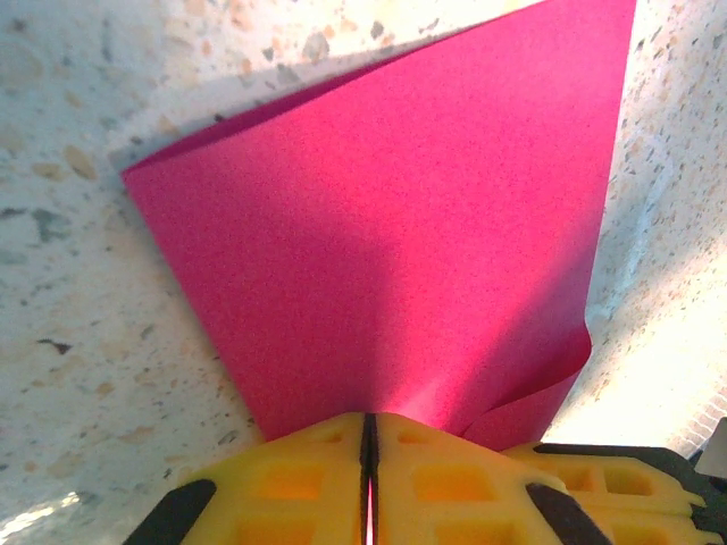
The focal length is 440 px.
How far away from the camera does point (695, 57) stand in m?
0.106

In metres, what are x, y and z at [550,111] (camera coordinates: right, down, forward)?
(0.035, -0.030, 0.083)

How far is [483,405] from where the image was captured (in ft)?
0.388

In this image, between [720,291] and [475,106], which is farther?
[720,291]

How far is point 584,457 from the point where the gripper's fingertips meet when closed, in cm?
6.8

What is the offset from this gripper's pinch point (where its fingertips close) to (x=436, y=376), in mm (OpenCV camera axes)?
(15, -11, 6)

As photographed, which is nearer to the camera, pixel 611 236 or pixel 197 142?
pixel 197 142

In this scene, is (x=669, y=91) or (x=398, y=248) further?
(x=669, y=91)

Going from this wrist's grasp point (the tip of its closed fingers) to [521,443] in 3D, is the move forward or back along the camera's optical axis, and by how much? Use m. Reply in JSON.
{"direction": "forward", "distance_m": 0.036}

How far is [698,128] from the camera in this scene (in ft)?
0.404

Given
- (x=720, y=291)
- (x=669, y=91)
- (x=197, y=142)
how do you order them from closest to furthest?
(x=197, y=142)
(x=669, y=91)
(x=720, y=291)

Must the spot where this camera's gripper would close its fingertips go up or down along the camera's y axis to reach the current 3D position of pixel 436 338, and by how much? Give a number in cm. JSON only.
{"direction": "up", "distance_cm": 2.0}

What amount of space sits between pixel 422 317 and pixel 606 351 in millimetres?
106

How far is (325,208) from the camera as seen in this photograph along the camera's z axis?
63mm

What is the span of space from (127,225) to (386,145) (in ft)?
0.119

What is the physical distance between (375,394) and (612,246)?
83 millimetres

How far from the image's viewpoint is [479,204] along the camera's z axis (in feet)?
0.270

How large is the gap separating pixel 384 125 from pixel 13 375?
5.6 cm

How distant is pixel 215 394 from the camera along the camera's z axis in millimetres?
68

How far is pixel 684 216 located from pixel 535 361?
7.6 centimetres

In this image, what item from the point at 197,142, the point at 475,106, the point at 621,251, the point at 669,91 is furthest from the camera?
the point at 621,251

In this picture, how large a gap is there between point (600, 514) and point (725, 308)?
0.196m

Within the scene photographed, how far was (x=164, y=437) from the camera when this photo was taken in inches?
2.61

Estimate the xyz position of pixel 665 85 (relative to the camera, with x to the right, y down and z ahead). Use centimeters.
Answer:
(7.2, -4.4, 10.4)

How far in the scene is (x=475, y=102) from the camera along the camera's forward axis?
7.1 cm

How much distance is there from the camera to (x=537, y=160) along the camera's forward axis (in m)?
0.087

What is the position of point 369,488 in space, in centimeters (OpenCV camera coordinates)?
(0.1, 4.0, 8.1)
